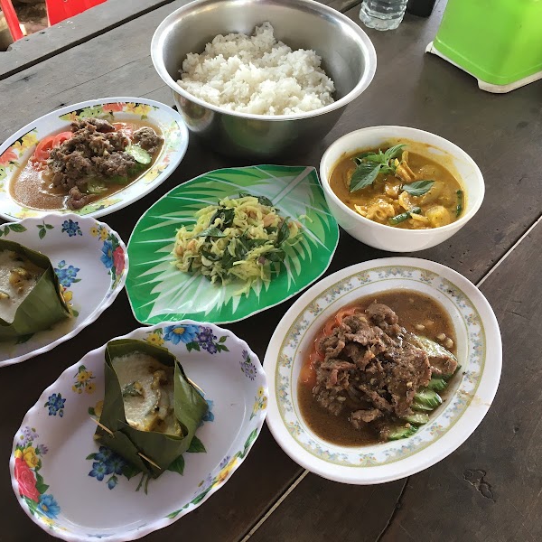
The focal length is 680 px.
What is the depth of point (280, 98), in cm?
79.8
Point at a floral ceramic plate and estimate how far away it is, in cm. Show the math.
Location: (443, 418)
Opposite edges: (276, 438), (490, 308)
Size in the image = √((490 - 276)² + (438 - 308)²) = 250 px
True size ≈ 22.2 cm
Distance = focal length · true size / size in the image = 680 · 22.2 / 250 = 60.4 cm
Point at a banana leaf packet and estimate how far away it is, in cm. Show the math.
Location: (141, 438)
Opposite edges: (134, 339), (157, 476)
Size in the image = √((157 - 134)² + (476 - 339)²) = 139 px
True size ≈ 11.5 cm
Distance = focal length · true size / size in the image = 680 · 11.5 / 139 = 56.3 cm
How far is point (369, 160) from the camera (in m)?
0.741
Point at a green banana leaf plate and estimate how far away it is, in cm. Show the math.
Location: (198, 290)
Opposite edges: (126, 288), (326, 205)
Size in the image = √((326 - 126)² + (288 - 205)²) = 217 px
True size ≈ 22.3 cm
Distance = focal length · true size / size in the image = 680 · 22.3 / 217 = 69.9 cm
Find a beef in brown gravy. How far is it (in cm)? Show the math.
Location: (377, 365)
Opposite edges: (317, 434), (433, 300)
Size in the image = √((433 - 317)² + (434 - 300)²) = 177 px
True size ≈ 15.7 cm
Distance = focal length · true size / size in the image = 680 · 15.7 / 177 = 60.3 cm
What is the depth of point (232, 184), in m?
0.760
